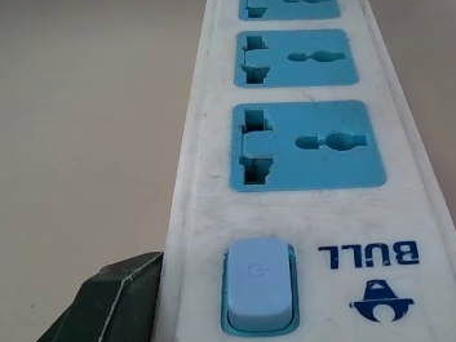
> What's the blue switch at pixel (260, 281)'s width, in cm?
1.1 cm.
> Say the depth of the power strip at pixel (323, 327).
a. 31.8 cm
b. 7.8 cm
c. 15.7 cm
b
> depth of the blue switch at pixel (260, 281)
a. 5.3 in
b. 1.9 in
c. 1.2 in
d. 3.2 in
d
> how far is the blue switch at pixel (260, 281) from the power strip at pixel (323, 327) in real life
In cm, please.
1.2 cm.
